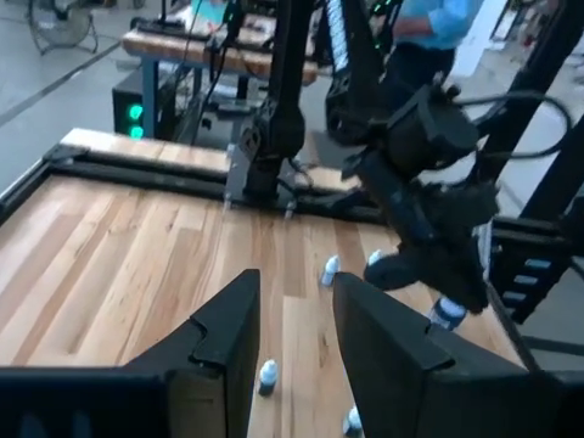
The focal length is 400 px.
Seen from the wrist camera, the bottle at (448, 312) is offset from the fingertips by 19.2 centimetres to the right.
Looking through the wrist camera, the vertical separation between the gripper's forward line and the bottle at (448, 312) is 19.0 centimetres down.
